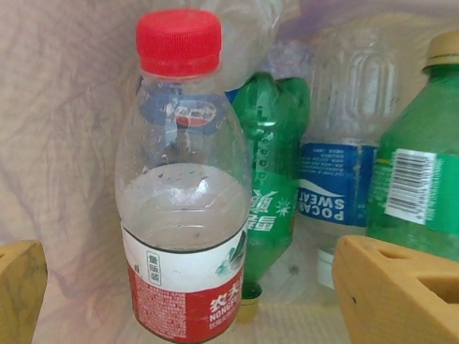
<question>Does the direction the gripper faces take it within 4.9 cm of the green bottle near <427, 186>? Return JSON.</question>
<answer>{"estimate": false}</answer>
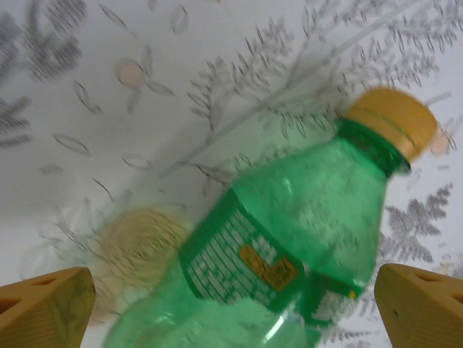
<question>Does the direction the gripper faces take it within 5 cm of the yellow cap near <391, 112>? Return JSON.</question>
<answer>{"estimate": false}</answer>
